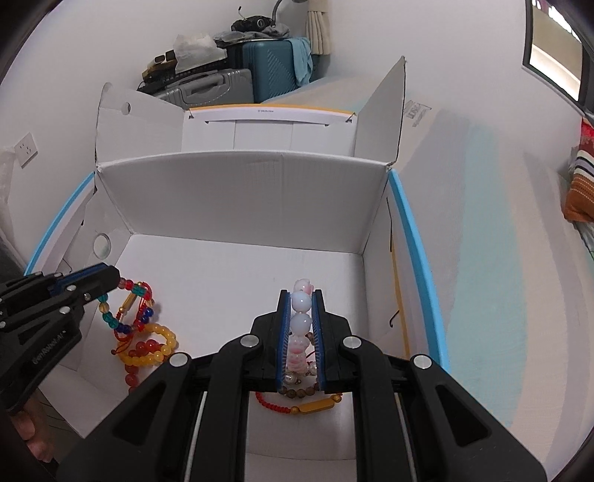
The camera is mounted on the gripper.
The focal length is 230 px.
Operator: Compare the depth of the spot at (234, 310) and the striped bed @ (483, 223). Which is farther?
Robot: Probably the striped bed @ (483, 223).
Operator: Compare the depth of the spot at (192, 362) and the spot at (452, 340). Which is farther?
Robot: Probably the spot at (452, 340).
Operator: Compare the depth of the spot at (394, 82) and the spot at (178, 210). Which is farther?
Robot: Probably the spot at (178, 210).
